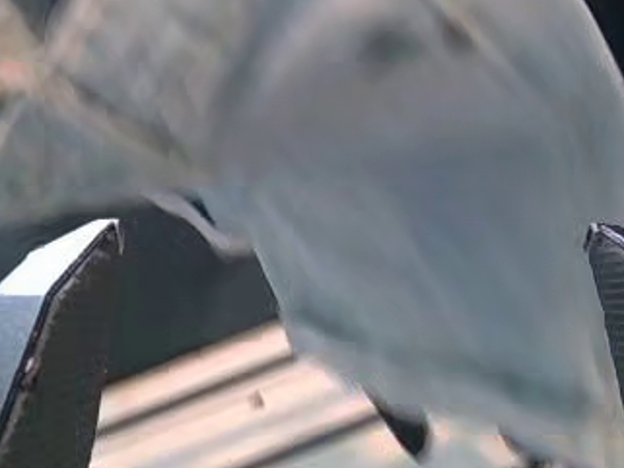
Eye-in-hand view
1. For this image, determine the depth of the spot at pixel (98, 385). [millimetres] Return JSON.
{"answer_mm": 98}
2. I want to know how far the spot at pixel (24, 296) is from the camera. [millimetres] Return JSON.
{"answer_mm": 86}
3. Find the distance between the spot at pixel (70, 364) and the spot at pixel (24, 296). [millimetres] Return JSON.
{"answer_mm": 9}
